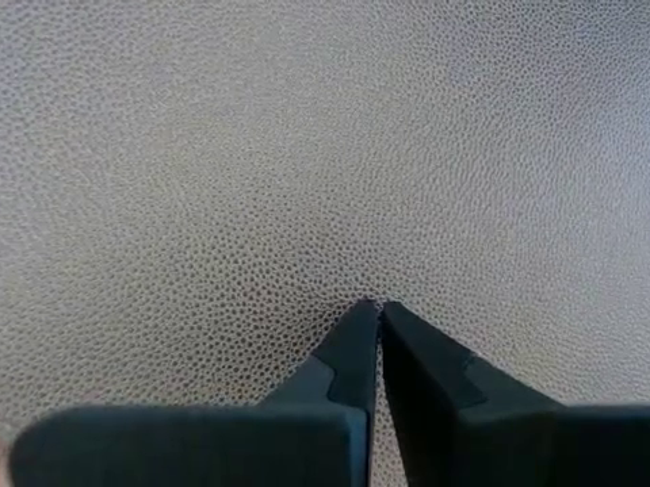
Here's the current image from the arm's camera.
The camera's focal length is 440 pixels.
Determine whether the point at (591, 453) is positioned farther from the camera than the point at (488, 227). Yes or no? no
depth of the point at (20, 295)
[centimetres] 9.6 cm
Estimate the real-world distance between the point at (591, 367) and the point at (20, 295). [centimetres] 14.6 cm
What's the camera depth reading for the point at (386, 456), in centimetres? 10.7 cm
How distant is the point at (591, 453) from the point at (175, 223), in centimetres? 9.2 cm
Looking at this photo, what's the depth of the point at (591, 367), in centimetres? 12.1 cm
Not the pixel distance, the real one: how far is the point at (488, 227) from the point at (209, 19), in centimetres? 8.9 cm
Depth reading at the point at (209, 19), in centimetres? 10.7 cm
